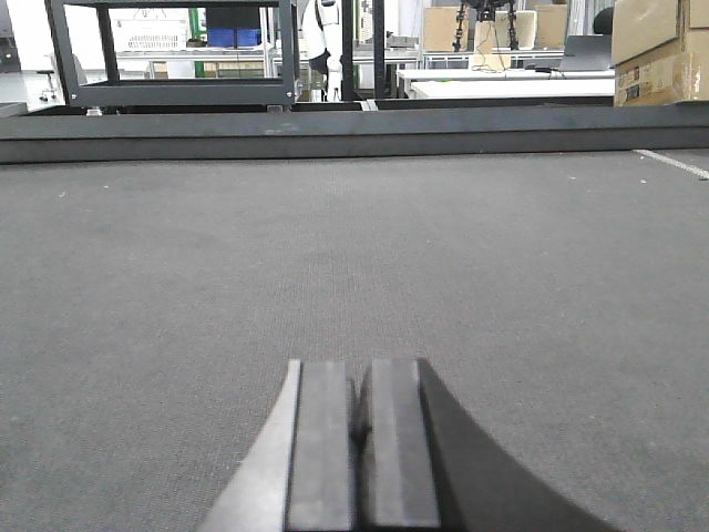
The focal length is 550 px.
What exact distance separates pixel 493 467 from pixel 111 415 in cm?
31.9

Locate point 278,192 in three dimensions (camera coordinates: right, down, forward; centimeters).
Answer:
(-10.8, -8.0, 78.7)

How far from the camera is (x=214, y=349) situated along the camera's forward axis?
15.91 inches

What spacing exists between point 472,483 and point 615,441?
0.282 metres

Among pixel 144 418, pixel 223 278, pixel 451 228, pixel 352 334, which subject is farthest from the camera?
pixel 451 228

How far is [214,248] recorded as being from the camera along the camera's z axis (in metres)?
0.589

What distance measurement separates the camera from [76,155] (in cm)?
99.5

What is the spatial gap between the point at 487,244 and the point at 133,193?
52.1 cm

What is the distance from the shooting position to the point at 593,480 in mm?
285

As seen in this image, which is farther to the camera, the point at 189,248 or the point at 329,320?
the point at 189,248

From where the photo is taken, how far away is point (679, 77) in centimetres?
96.3

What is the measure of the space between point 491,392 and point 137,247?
41.6cm

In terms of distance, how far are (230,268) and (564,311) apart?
0.308 metres

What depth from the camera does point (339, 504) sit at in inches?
3.00

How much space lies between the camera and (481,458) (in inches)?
3.21

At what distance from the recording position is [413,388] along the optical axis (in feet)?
0.332

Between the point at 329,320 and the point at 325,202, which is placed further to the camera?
the point at 325,202

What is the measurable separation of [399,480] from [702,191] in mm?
827

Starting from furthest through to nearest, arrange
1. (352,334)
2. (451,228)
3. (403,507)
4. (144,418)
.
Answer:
(451,228), (352,334), (144,418), (403,507)

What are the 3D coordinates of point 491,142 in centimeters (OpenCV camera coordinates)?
(25.0, -19.2, 100.2)

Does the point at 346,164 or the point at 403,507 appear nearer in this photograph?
the point at 403,507

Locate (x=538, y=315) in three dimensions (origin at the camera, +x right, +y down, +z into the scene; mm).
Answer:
(150, 55, 448)

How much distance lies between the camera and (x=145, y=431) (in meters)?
0.324
